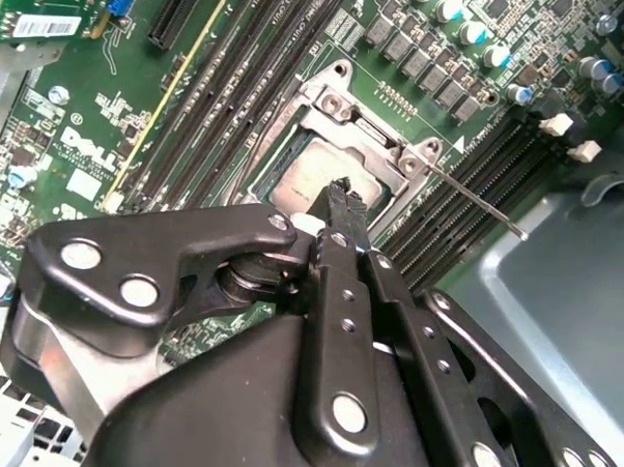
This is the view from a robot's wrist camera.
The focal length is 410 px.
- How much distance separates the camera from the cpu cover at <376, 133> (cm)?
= 18.3
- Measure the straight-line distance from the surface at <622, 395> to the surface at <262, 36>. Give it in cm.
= 18.4
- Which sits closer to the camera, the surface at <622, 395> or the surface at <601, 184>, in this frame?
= surface at <622, 395>
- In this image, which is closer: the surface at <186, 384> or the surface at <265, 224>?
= surface at <186, 384>
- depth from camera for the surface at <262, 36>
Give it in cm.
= 16.7
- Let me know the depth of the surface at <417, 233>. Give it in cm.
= 21.1
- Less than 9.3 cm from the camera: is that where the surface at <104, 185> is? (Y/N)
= N
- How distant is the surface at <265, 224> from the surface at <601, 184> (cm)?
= 15.7
